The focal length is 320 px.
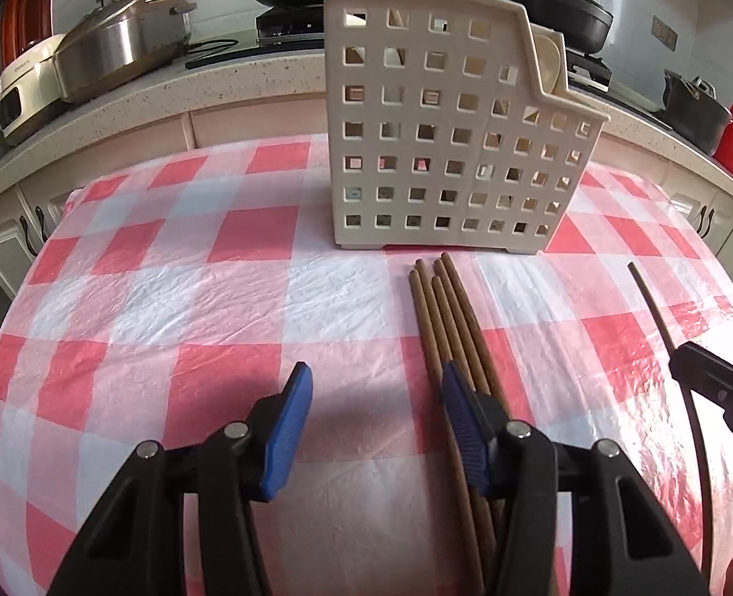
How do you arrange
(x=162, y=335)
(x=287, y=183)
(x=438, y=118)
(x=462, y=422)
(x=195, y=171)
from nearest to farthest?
(x=462, y=422)
(x=438, y=118)
(x=162, y=335)
(x=287, y=183)
(x=195, y=171)

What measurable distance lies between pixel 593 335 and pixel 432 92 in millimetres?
160

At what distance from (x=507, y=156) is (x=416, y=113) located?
0.174ft

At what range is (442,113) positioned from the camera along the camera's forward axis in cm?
12.4

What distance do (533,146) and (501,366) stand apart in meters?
0.113

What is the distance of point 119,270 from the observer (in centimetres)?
17.9

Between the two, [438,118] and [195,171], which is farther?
[195,171]

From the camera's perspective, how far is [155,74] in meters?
0.326

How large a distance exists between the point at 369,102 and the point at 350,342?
111mm

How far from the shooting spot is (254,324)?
0.156m

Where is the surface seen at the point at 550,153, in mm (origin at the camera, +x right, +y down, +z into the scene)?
(97, -77, 136)

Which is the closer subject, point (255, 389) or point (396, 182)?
point (255, 389)

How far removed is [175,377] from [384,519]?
116 millimetres

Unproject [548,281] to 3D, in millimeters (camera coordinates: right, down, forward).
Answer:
(117, -10, 180)

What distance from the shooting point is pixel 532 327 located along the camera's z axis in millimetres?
157

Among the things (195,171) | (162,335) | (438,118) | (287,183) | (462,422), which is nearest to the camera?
(462,422)

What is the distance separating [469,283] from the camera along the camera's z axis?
177mm

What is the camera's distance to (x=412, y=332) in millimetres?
155

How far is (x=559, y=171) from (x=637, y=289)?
128 millimetres

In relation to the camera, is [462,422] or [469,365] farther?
[469,365]

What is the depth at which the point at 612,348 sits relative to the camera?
147 millimetres

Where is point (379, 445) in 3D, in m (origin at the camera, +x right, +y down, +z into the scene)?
(0.005, 0.060, 0.119)

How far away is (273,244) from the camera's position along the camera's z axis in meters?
0.195
